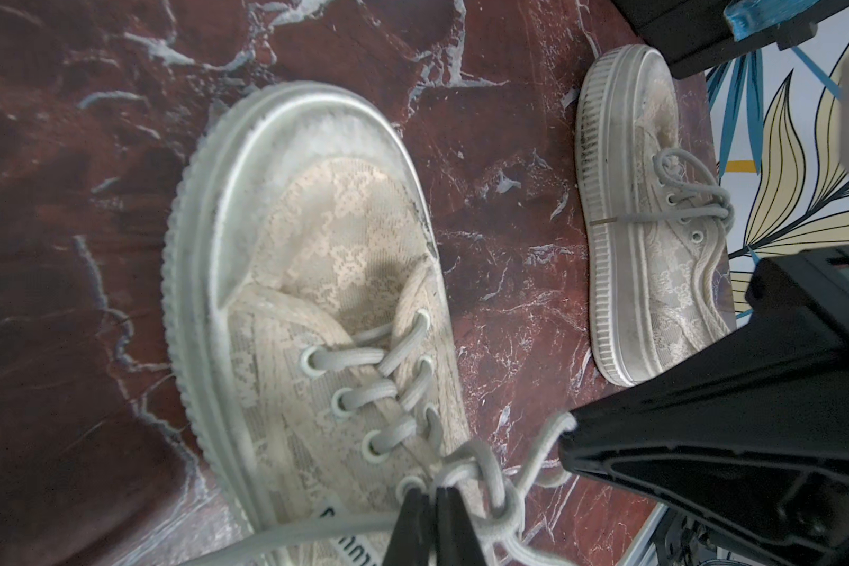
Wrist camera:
Moving the shoe at column 659, row 223 horizontally to reach the marble at column 80, row 81: right or left?
Answer:
left
To reach the marble at column 80, row 81, which is stationary, would the shoe at column 659, row 223 move closer to the camera or farther from the camera?
Answer:
closer
Direction in the image for moving the marble at column 80, row 81 to the shoe at column 659, row 223? Answer up or down.
Answer:
down
